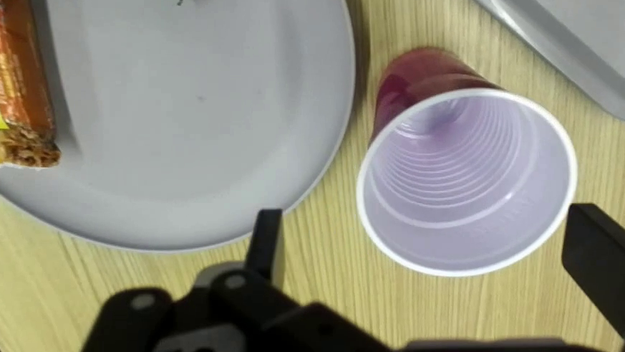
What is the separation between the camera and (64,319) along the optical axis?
0.425 meters

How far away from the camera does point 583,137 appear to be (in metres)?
0.331

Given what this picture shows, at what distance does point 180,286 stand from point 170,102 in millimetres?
152

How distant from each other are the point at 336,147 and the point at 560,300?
0.220 meters

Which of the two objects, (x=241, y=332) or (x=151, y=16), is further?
(x=151, y=16)

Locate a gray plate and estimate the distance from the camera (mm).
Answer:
[179,109], 331 mm

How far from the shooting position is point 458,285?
1.295 feet

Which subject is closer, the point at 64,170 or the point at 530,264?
the point at 64,170

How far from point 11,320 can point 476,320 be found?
1.211 ft

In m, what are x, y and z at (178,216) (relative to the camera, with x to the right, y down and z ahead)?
(-0.092, 0.028, 0.366)

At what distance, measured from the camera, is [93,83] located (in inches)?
12.75

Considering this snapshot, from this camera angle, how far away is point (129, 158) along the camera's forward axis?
13.69 inches

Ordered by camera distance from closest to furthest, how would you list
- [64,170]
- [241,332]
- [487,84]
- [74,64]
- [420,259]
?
[241,332] < [487,84] < [420,259] < [74,64] < [64,170]

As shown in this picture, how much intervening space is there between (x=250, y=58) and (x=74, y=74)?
0.108 m

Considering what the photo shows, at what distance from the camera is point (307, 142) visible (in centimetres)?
33.6

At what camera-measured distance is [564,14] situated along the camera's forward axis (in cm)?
29.3

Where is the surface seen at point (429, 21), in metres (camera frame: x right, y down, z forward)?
(0.067, -0.089, 0.301)

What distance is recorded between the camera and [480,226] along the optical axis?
0.825 ft
